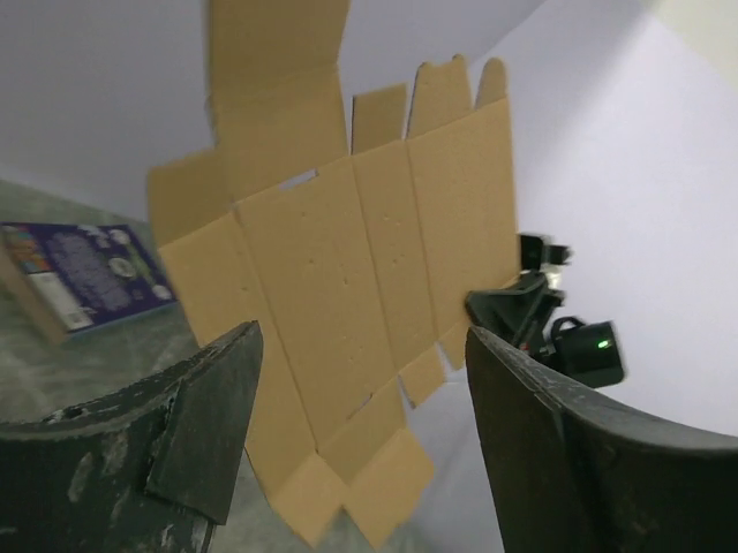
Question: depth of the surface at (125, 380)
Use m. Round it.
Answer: 0.47 metres.

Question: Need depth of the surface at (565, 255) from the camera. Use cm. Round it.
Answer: 50 centimetres.

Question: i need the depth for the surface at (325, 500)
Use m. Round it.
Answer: 0.30 metres.

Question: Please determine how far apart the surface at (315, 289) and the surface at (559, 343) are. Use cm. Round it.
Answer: 33 centimetres.

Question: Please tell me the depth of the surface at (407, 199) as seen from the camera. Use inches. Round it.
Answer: 13 inches.

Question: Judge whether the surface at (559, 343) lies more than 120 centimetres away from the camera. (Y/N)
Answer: N.

